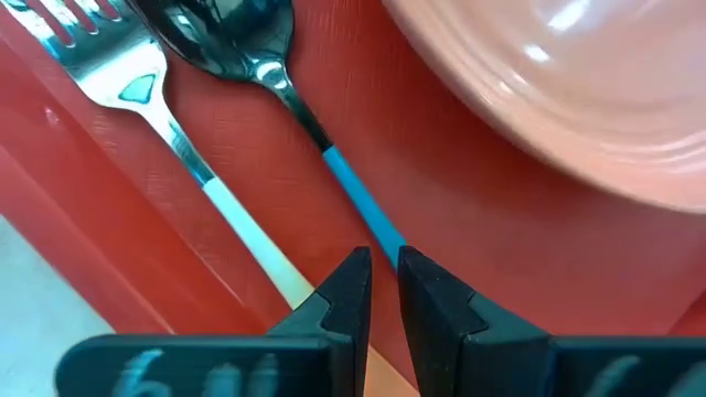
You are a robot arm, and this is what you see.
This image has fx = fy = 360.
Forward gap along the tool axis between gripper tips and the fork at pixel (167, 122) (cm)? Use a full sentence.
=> Along where the gripper points, the separation between its tips and the fork at pixel (167, 122) is 1.0 cm.
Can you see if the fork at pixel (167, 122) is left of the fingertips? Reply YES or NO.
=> YES.
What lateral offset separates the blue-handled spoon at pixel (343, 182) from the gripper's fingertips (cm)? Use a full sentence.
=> The lateral offset of the blue-handled spoon at pixel (343, 182) from the gripper fingertips is 1.4 cm left.
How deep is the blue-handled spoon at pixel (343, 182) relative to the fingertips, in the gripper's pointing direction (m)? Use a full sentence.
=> Along where the gripper points, the separation between its tips and the blue-handled spoon at pixel (343, 182) is 0.015 m.
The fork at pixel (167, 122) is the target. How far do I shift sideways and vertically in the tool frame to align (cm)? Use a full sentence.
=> To center the fork at pixel (167, 122) on the tool axis, the gripper moves 6.6 cm left and 4.1 cm up.
